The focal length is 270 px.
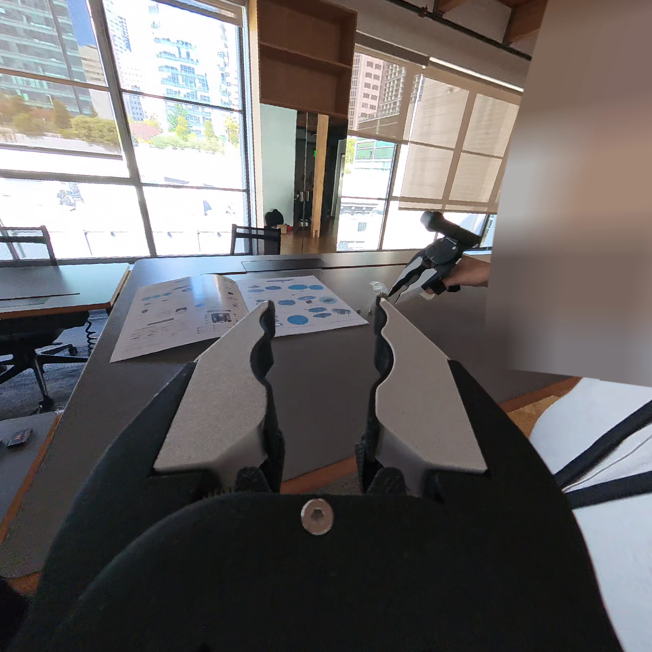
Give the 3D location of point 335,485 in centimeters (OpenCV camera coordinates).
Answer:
(0.9, 15.5, 26.6)

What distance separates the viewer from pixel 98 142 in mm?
2710

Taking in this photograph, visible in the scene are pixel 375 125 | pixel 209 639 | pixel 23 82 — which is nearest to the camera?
pixel 209 639

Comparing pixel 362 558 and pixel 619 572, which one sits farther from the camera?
pixel 619 572

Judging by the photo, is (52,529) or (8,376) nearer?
(52,529)

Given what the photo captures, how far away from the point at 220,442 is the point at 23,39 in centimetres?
406.1

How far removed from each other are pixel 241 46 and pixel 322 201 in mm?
1667

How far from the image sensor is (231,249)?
96.15 inches

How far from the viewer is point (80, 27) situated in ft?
7.669

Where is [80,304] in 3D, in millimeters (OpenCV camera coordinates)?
(-1214, -107, 1351)

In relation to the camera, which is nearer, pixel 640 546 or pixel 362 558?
pixel 362 558

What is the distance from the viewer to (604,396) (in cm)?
24.5

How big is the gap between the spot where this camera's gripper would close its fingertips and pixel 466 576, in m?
0.124

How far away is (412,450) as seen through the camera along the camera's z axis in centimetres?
6.5

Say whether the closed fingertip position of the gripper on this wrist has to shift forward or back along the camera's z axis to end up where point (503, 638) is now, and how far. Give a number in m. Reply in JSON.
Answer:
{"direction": "back", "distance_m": 0.115}

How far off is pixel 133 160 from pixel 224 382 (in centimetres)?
384.3

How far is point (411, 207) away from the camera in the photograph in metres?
4.426

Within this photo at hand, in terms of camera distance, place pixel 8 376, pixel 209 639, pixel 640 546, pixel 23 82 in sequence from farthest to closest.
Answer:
pixel 23 82 > pixel 8 376 > pixel 640 546 > pixel 209 639

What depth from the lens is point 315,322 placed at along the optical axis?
521 mm

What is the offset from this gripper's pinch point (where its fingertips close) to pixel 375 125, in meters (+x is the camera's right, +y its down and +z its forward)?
(0.641, -2.584, 3.392)

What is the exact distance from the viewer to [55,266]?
1802 millimetres

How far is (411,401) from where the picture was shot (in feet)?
0.254

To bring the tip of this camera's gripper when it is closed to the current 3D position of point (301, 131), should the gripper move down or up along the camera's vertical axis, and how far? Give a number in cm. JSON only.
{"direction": "up", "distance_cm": 198.9}

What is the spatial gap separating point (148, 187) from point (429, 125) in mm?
3745

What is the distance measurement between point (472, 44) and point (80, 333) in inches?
216.36

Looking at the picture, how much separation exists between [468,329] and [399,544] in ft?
1.862

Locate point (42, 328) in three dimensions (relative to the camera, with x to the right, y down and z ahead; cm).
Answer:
(-142.4, 1.1, 137.3)
